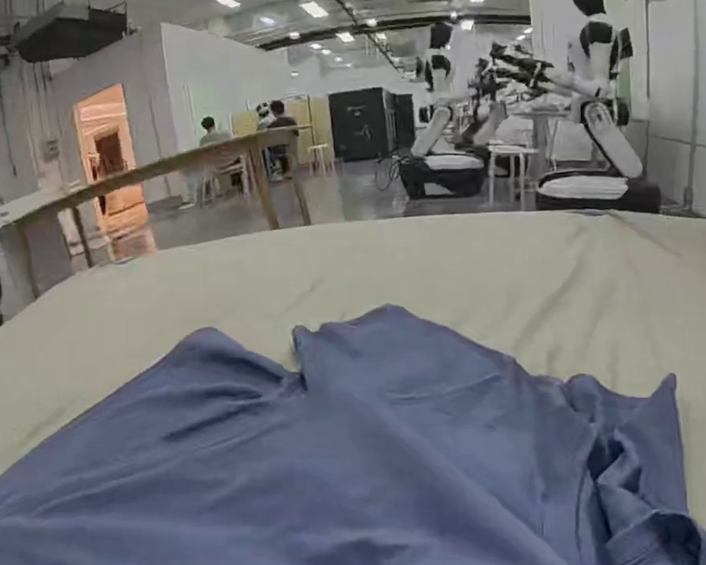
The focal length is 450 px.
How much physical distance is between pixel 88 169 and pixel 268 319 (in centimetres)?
806.3

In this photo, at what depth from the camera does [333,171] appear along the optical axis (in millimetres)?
7082

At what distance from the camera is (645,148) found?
3.33 m

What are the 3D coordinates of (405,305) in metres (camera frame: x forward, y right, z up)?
(0.559, 0.064, -0.028)

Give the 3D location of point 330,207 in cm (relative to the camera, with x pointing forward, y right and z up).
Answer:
(453.7, -23.6, 74.7)

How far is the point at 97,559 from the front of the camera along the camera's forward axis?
237 mm

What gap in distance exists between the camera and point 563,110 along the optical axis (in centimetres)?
336.6

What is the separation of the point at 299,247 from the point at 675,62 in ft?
11.22

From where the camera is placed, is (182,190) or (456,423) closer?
(456,423)

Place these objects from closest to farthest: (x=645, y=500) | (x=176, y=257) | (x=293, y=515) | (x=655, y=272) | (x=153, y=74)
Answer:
(x=645, y=500) < (x=293, y=515) < (x=655, y=272) < (x=176, y=257) < (x=153, y=74)

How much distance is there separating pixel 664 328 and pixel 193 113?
7.68m

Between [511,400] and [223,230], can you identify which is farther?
[223,230]

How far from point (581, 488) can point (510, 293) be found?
0.36 meters

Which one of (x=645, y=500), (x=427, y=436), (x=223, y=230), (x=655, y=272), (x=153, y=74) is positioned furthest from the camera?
(x=153, y=74)

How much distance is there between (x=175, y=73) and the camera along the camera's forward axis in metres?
6.47

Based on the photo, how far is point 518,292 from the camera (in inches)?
21.63

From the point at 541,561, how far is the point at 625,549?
55 millimetres

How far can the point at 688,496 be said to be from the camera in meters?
0.21

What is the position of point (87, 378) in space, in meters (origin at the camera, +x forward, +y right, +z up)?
(0.544, -0.361, -0.103)

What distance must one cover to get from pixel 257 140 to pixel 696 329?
1.80 meters

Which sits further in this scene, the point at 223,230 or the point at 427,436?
the point at 223,230

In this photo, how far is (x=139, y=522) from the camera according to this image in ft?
0.86

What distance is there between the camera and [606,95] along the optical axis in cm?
205.0
